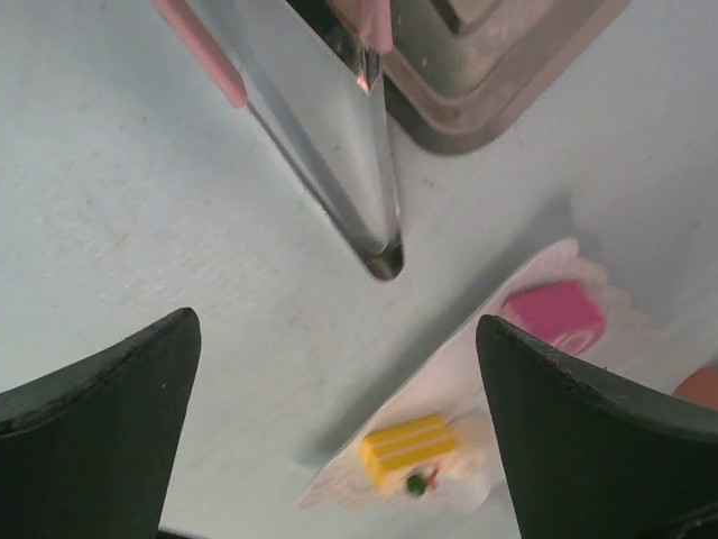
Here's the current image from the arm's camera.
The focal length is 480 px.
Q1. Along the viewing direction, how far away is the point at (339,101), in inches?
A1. Maybe 7.4 inches.

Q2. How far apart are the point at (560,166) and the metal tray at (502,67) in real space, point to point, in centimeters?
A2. The distance is about 8.2 centimeters.

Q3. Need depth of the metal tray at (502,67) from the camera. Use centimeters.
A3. About 21.0 centimeters from the camera.

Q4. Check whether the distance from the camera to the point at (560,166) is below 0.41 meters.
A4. yes

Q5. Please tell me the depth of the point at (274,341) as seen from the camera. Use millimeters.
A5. I'd say 254 millimeters.

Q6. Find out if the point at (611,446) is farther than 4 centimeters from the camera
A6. yes

